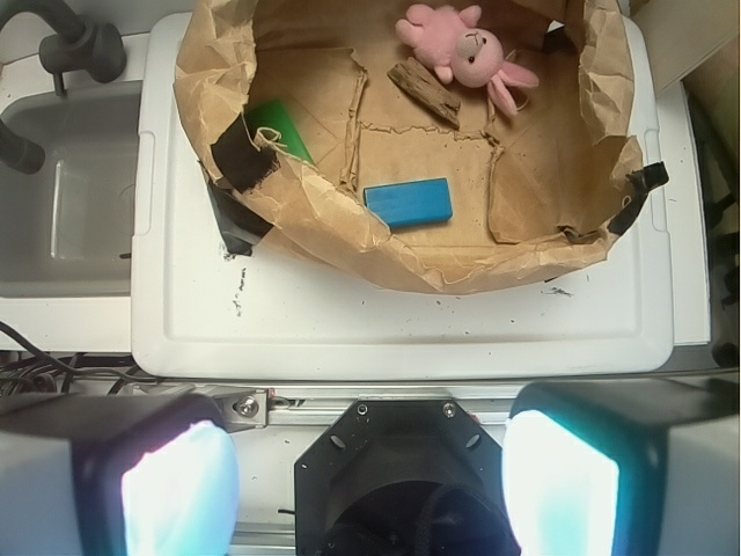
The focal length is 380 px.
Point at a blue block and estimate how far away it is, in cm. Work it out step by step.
Pixel: (406, 203)
Edge pixels: (406, 183), (411, 227)
Size in pixels = √((411 − 406)² + (227 − 183)²) = 44 px
Physical size ≈ 3.2 cm
Distance = focal length × physical size / size in pixels = 380 × 3.2 / 44 = 27.6 cm
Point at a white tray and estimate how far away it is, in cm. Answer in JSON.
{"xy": [382, 319], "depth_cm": 28.4}
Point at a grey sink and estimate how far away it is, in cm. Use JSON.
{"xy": [65, 207], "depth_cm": 30.2}
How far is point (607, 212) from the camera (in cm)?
21.8
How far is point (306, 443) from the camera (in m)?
0.281
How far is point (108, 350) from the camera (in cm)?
29.2
